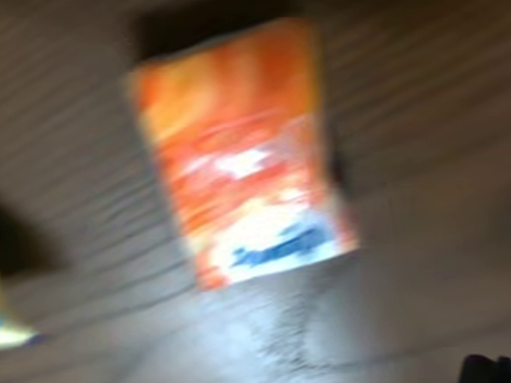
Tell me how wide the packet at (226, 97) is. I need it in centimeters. 4.7 centimeters.
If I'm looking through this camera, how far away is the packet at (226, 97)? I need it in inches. 6.1 inches.
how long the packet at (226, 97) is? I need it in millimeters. 71 millimeters.
